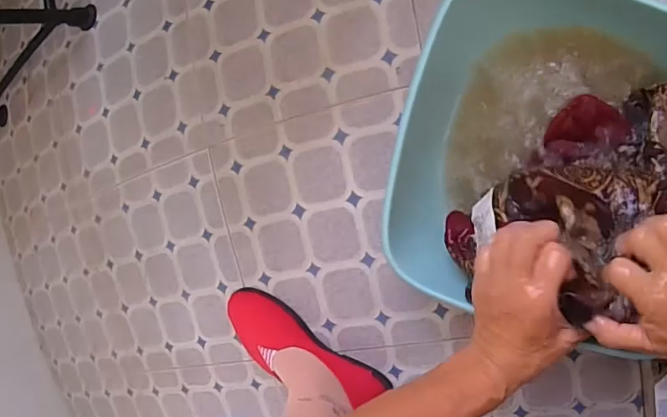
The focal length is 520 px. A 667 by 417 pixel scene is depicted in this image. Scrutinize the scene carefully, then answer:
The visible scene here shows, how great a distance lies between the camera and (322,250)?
0.643m

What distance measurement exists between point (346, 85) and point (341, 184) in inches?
4.60

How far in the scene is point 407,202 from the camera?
1.597 ft

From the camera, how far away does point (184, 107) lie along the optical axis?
2.249ft

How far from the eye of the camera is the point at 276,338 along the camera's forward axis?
64.5cm

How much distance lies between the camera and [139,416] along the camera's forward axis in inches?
33.62

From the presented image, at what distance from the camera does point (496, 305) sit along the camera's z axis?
38.3 cm

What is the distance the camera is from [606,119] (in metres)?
0.444

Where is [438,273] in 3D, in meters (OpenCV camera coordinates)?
(0.102, 0.064, 0.494)

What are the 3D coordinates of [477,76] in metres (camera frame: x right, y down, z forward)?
(0.135, -0.135, 0.491)

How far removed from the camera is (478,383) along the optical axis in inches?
14.60

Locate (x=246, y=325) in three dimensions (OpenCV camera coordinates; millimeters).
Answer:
(-119, 148, 667)

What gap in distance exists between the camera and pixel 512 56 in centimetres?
47.3
